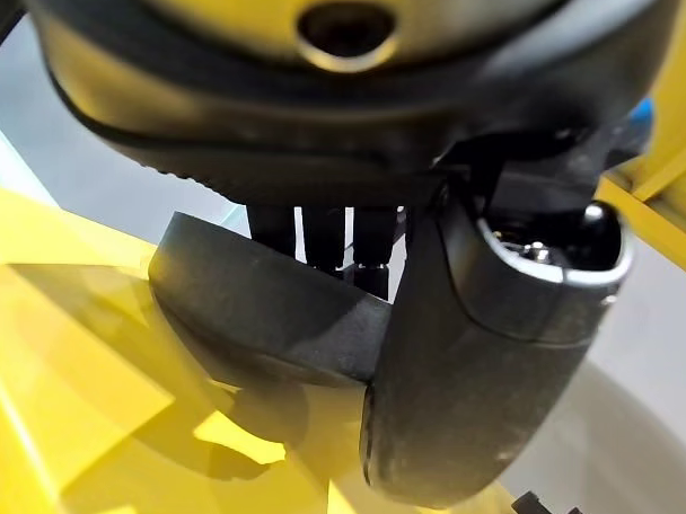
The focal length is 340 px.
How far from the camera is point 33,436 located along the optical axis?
6.3 cm

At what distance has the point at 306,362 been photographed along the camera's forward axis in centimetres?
10.1

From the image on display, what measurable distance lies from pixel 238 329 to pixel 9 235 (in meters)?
0.075

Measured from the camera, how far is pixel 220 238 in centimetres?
11.1

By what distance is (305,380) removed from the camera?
0.108m

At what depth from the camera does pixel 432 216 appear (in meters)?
0.062

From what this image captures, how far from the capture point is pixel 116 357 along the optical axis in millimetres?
91

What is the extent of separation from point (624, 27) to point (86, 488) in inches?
4.27

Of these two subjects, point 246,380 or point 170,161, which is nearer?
point 170,161

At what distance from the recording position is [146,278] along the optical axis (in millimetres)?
133

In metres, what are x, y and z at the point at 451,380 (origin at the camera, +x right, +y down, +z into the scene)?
(0.020, 0.023, 0.062)

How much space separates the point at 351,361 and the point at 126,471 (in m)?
0.057

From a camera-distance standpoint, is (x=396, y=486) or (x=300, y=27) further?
(x=396, y=486)

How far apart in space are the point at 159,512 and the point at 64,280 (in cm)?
7.4

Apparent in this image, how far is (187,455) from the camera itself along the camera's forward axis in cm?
8.2

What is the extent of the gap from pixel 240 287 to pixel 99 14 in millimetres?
76

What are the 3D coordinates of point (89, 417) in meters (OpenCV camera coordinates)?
(-0.054, 0.035, 0.073)

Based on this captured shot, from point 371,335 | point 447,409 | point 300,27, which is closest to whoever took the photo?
point 300,27

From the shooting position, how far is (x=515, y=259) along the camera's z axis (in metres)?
0.050

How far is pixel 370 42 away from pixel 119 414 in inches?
3.55

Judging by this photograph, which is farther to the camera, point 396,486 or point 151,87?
point 396,486

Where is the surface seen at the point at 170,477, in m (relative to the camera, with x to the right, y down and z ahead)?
(-0.038, 0.049, 0.075)

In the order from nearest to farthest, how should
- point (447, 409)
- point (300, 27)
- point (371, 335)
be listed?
point (300, 27) → point (447, 409) → point (371, 335)
